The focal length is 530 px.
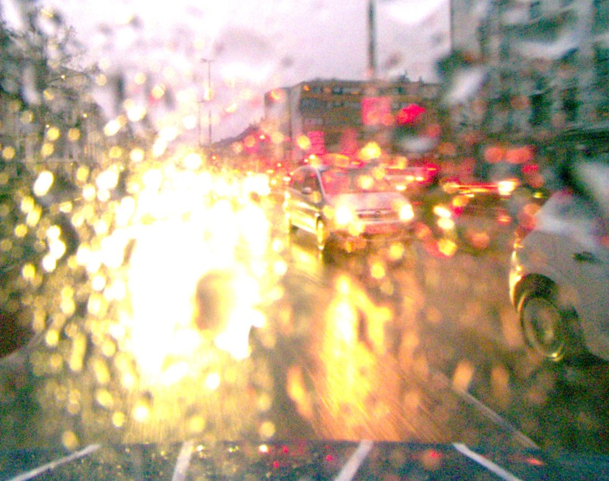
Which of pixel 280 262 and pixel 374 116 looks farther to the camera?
pixel 374 116

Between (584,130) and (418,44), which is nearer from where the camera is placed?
(418,44)

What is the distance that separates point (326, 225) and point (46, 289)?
5.14 metres

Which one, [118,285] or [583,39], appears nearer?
[118,285]

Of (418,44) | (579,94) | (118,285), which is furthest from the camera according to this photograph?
(579,94)

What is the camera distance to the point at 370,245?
401 inches

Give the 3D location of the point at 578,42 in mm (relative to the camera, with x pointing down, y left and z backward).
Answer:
(-14007, -18479, -40410)

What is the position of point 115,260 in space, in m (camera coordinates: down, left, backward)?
(0.41, 3.69, -9.89)

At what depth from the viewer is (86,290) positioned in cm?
738

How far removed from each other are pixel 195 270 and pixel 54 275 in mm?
2428

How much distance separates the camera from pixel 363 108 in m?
14.5

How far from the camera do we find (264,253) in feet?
34.2

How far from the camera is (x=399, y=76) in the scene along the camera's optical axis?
1440cm

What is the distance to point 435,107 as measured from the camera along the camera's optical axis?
1455 centimetres

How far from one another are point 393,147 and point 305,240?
4331mm

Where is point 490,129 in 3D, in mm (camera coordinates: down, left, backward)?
(-8914, -13989, -44881)

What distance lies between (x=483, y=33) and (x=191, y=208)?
136ft

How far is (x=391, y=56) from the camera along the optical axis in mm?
14431

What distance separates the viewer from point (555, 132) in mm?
36993

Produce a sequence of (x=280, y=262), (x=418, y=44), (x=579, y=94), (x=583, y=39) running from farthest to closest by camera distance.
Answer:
(x=583, y=39) → (x=579, y=94) → (x=418, y=44) → (x=280, y=262)

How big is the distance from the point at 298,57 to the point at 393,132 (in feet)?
10.8

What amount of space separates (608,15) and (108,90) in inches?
1376

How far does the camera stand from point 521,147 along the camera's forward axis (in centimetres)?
4648
